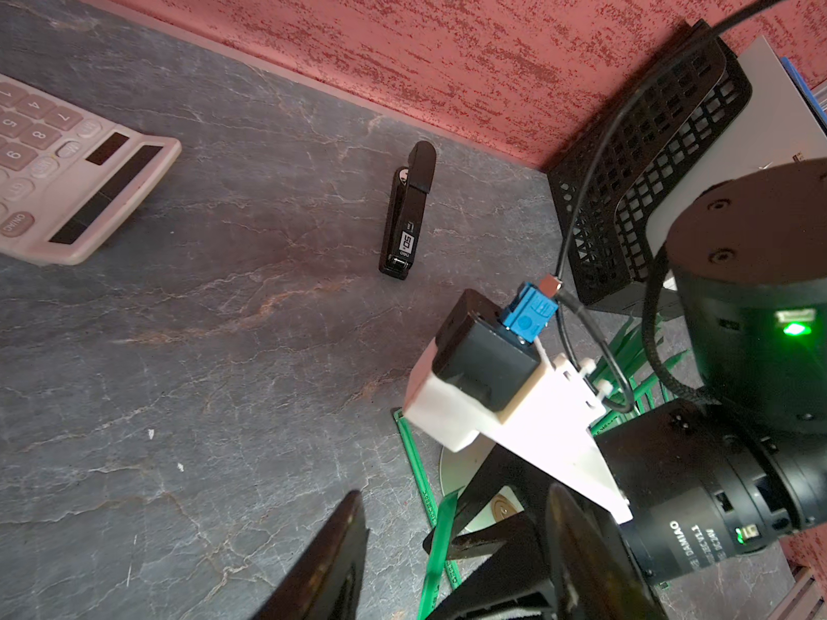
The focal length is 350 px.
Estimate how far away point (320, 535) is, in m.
0.08
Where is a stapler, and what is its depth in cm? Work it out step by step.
Position in the image: (409, 215)
Endpoints: (390, 276), (421, 140)
Apparent size = √((421 − 390)² + (276 − 140)²) = 139 px
True size ≈ 15.2 cm
Distance from the camera = focal length × true size / apparent size = 350 × 15.2 / 139 = 38.3 cm
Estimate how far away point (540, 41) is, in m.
0.46
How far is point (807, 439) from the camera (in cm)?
12.0
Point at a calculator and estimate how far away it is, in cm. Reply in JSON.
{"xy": [44, 172], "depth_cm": 23.7}
